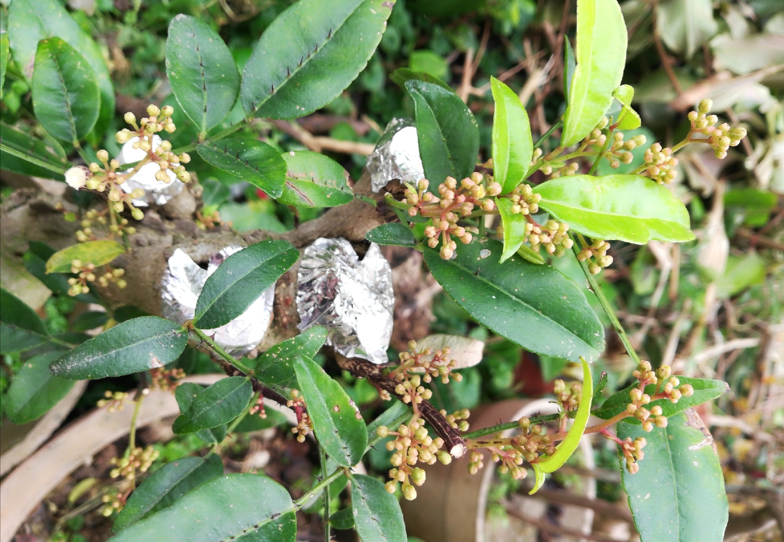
the crumpled silver foil at (346,297) vs pixel (52,443) nearer: The crumpled silver foil at (346,297).
pixel (186,29) vs the light green young leaf at (617,208) nearer: The light green young leaf at (617,208).
the green leaf at (519,301) z distance from camera: 22.3 centimetres.
the cluster of unopened buds at (451,208) depth from viewpoint: 20.9 centimetres.
pixel (478,291) camera range: 22.4 centimetres.
the light green young leaf at (617,208) ↔ the crumpled silver foil at (346,297) distance: 11.4 centimetres.
